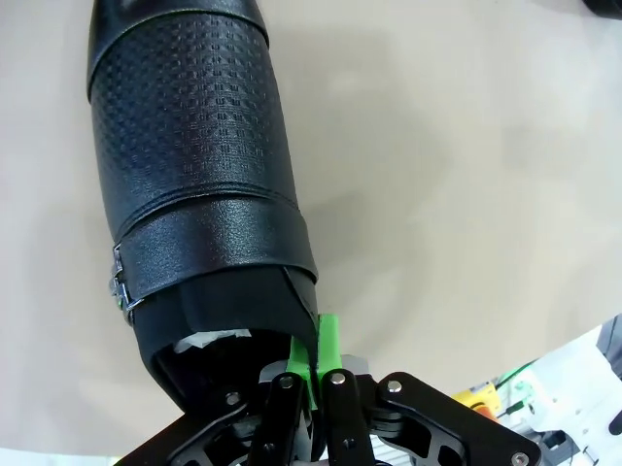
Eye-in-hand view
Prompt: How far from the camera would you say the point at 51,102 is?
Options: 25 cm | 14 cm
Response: 14 cm

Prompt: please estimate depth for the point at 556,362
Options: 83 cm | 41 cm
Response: 41 cm

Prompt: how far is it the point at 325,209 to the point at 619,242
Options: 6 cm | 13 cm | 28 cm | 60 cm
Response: 28 cm

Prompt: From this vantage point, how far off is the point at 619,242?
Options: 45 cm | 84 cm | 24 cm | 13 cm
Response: 24 cm

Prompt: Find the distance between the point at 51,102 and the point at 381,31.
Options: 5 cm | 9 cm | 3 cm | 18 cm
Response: 18 cm

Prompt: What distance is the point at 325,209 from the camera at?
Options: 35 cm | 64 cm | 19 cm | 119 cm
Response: 19 cm

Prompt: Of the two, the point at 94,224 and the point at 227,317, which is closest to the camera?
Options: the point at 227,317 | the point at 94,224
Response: the point at 227,317

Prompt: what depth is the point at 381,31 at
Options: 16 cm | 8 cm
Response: 16 cm

